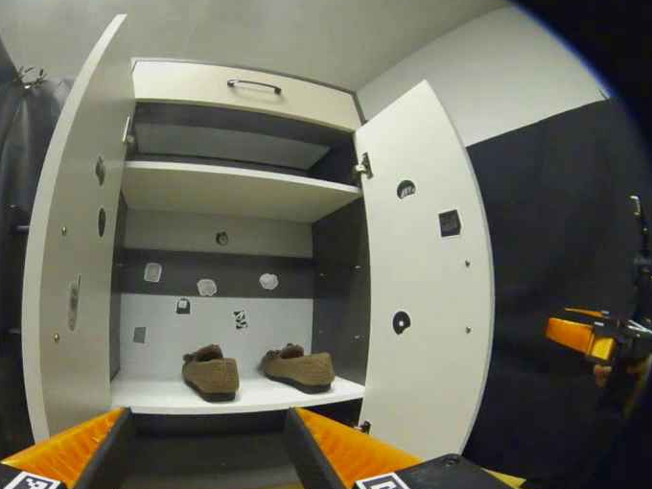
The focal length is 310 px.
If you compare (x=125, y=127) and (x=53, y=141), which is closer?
(x=53, y=141)

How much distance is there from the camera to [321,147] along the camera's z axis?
2.428ft

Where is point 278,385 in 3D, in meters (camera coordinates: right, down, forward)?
(-0.077, 0.319, 0.551)

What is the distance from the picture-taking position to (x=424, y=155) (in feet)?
1.58

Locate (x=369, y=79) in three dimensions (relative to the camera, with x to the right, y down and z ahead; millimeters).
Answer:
(458, -1382, 1999)

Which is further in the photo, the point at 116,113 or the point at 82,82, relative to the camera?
the point at 116,113

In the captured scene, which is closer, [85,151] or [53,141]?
[53,141]

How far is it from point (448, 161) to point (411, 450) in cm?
49.1

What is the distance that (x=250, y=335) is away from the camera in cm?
70.5

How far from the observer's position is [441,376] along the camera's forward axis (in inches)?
15.23

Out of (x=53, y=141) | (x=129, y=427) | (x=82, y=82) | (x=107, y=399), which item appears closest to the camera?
(x=129, y=427)

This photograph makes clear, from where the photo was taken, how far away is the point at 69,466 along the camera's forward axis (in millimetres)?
48

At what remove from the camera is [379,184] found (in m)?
0.59

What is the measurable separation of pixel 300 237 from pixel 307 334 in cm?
29.1

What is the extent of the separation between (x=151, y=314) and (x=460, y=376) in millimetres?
635

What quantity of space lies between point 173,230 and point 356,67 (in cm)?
204.4

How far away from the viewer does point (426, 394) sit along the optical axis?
39.9cm

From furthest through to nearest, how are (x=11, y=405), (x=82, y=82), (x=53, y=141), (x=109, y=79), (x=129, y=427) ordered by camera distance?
(x=11, y=405)
(x=109, y=79)
(x=82, y=82)
(x=53, y=141)
(x=129, y=427)

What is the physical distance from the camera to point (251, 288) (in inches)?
28.64

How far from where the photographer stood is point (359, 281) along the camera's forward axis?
628 millimetres

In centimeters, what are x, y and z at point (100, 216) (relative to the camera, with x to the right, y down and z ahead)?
(-26.2, -4.7, 29.1)

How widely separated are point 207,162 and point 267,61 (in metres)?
1.39

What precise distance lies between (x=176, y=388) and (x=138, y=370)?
0.563ft
